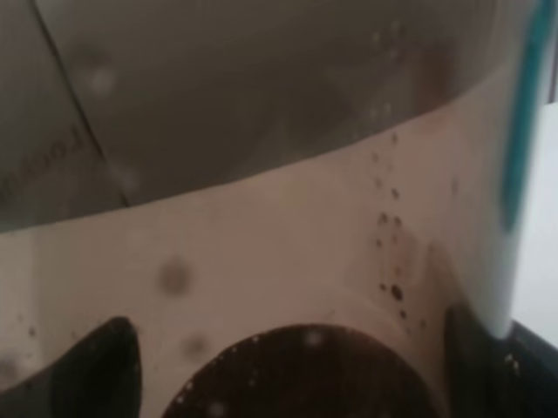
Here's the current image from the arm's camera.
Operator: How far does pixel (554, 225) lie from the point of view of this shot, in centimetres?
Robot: 23.9 centimetres
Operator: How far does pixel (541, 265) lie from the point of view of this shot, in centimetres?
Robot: 22.3 centimetres
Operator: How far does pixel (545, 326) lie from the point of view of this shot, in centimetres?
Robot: 19.7 centimetres
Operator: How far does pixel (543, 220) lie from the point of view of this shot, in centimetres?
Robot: 24.3 centimetres
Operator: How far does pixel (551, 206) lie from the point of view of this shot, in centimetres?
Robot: 25.0 centimetres
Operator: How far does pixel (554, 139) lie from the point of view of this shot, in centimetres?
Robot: 28.8 centimetres
